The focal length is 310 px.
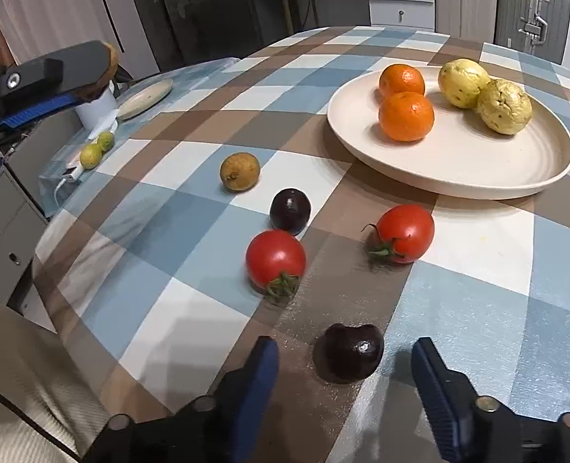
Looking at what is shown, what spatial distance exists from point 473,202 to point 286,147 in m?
0.151

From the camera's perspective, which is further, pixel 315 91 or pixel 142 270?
pixel 315 91

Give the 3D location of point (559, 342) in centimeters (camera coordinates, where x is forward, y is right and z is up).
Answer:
(9.6, 13.1, -5.1)

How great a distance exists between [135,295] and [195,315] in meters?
0.055

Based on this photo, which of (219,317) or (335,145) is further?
(335,145)

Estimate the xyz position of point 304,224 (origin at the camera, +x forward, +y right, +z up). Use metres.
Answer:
(0.176, 0.011, 0.004)

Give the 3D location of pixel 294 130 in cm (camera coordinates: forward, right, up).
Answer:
(26.5, 0.6, 9.0)

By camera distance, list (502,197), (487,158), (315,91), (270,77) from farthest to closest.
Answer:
1. (270,77)
2. (315,91)
3. (487,158)
4. (502,197)

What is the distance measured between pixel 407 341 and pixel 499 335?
0.047 m

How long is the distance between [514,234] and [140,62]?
3405 mm

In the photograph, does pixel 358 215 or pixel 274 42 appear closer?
pixel 358 215

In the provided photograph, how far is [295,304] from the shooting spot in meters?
0.151

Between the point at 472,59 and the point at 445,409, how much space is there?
47.4 centimetres

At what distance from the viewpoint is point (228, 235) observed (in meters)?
0.197

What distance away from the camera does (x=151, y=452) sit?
0.203ft

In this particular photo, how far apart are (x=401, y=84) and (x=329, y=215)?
0.457 ft

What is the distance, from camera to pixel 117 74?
1.441 meters

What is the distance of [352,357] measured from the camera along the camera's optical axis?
0.350 feet

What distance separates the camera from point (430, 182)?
152 millimetres

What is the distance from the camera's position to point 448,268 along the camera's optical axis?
0.464ft

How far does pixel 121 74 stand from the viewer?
4.847ft

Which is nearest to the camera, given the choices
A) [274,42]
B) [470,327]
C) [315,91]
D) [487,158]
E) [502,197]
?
[470,327]

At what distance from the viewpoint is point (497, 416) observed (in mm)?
54
